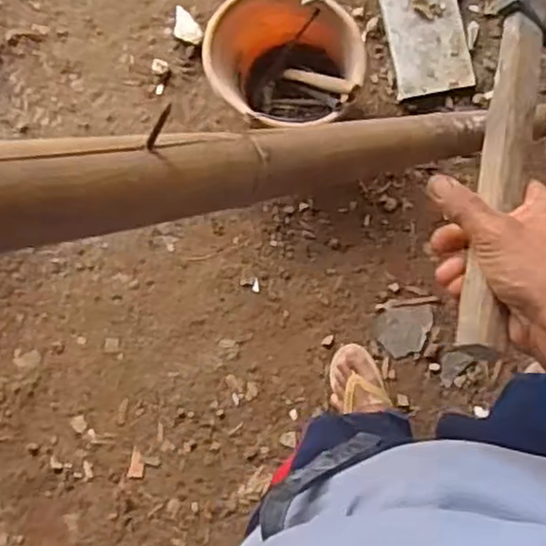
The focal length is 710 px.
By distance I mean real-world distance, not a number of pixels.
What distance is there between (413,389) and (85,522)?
655 millimetres

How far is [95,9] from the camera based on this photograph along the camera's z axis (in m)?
1.478

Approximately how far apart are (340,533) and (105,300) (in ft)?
3.680

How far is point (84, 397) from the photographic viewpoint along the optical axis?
142.4 centimetres

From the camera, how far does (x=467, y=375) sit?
52.30 inches

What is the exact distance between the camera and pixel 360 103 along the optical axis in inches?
55.67

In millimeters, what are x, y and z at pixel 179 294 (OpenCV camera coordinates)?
(-173, 38, 1417)

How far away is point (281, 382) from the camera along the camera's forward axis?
1.391 metres

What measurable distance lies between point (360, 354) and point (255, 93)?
1.801 ft

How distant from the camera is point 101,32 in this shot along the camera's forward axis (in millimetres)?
1476

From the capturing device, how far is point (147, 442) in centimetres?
140.3

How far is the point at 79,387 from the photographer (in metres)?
1.425

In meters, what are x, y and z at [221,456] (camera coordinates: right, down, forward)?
(-0.090, 0.343, 1.395)

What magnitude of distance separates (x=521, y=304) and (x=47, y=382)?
1.167m

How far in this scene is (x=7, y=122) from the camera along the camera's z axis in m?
1.465

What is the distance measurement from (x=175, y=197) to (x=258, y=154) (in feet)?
0.242

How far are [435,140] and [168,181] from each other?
38.0cm

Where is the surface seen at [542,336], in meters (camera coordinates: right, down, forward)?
(0.164, 0.038, 0.418)
